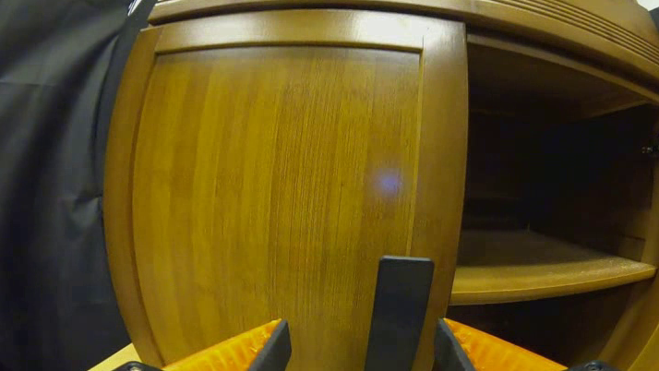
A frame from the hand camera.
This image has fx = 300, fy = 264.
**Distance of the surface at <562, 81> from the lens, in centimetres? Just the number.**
21.3

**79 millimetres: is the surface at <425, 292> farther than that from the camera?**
Yep

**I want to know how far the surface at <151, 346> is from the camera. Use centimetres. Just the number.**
21.4

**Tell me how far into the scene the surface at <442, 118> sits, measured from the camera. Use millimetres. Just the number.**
176

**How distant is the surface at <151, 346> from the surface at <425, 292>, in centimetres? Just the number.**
26.9

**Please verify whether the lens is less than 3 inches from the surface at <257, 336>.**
Nope

